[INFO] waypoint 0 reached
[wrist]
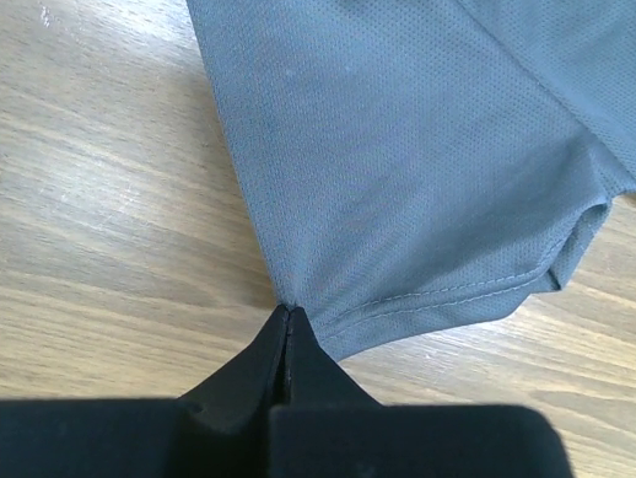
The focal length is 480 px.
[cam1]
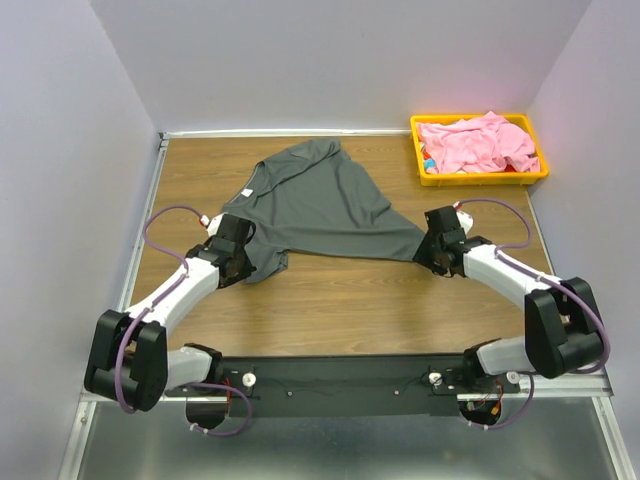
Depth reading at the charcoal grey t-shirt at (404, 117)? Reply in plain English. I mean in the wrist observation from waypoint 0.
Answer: It's about 170 mm away.
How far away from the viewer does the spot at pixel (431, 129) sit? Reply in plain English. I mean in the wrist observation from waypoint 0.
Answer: Around 173 mm.
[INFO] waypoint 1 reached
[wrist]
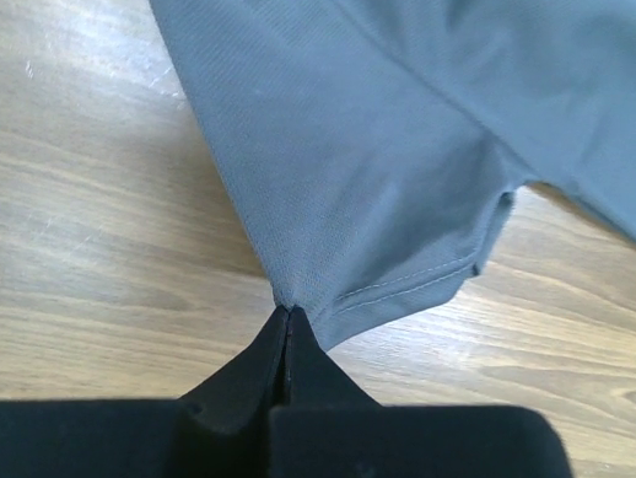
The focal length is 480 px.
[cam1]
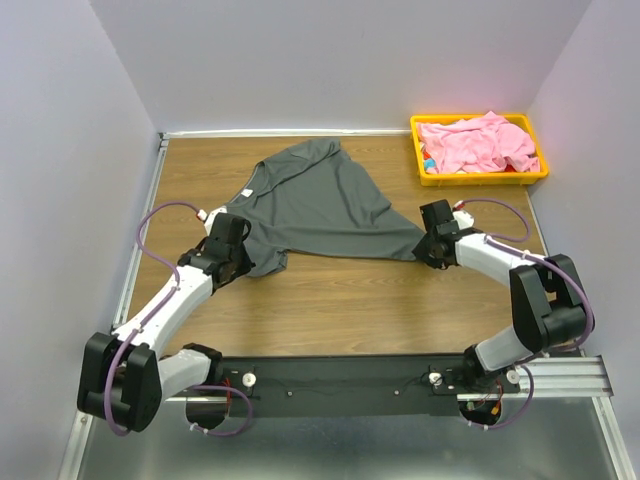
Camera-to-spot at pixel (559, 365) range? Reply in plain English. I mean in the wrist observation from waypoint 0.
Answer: It's 213 mm away.
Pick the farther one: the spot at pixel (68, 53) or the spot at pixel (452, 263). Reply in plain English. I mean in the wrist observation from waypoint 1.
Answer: The spot at pixel (452, 263), I'd say.
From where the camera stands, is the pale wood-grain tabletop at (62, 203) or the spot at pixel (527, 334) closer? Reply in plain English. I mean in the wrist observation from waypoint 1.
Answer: The pale wood-grain tabletop at (62, 203) is closest.
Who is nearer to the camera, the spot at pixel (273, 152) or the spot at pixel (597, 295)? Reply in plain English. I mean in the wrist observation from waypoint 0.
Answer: The spot at pixel (273, 152) is the nearer one.
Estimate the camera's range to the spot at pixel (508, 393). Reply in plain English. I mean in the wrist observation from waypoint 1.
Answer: 251 mm or so.
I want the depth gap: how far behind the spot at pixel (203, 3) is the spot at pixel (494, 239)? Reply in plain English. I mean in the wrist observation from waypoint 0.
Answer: That's about 38 mm.
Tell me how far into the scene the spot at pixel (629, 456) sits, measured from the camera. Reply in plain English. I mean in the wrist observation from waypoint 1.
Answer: It's roughly 283 mm from the lens.
